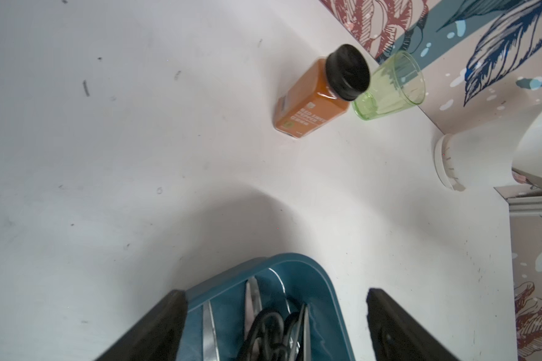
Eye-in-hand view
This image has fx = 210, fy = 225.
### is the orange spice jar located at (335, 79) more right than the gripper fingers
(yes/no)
Yes

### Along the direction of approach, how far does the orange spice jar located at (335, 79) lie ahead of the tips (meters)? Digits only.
0.13

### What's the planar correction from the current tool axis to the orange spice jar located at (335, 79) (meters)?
0.05 to the right; 0.08 up

